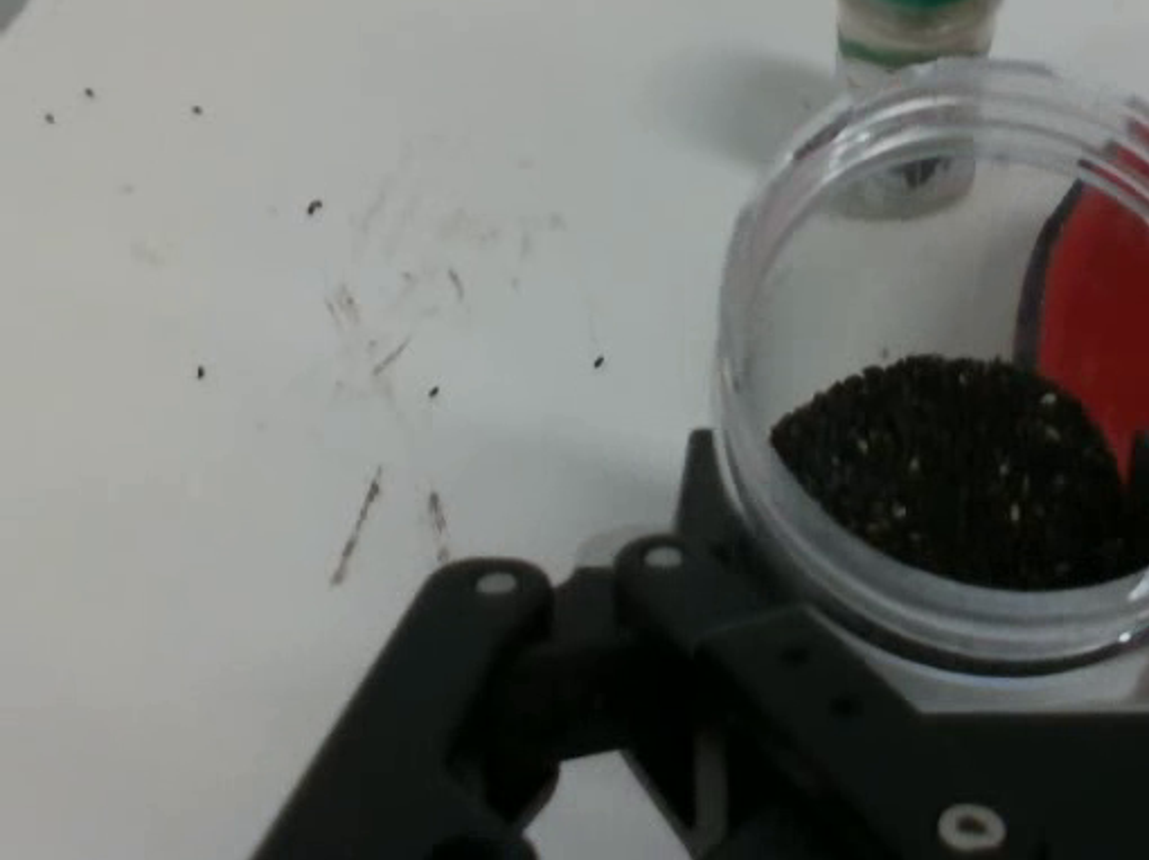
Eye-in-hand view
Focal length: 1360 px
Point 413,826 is 7.9 in above the tabletop.
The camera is 12.0 in above the tabletop.
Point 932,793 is 8.0 in above the tabletop.
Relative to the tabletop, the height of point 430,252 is 0.0 in.
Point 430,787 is 7.8 in above the tabletop.
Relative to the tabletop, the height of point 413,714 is 7.5 in.
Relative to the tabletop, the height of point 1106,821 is 7.7 in.
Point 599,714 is 6.6 in above the tabletop.
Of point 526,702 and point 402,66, point 402,66 is lower.
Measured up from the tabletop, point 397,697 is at 7.4 in.
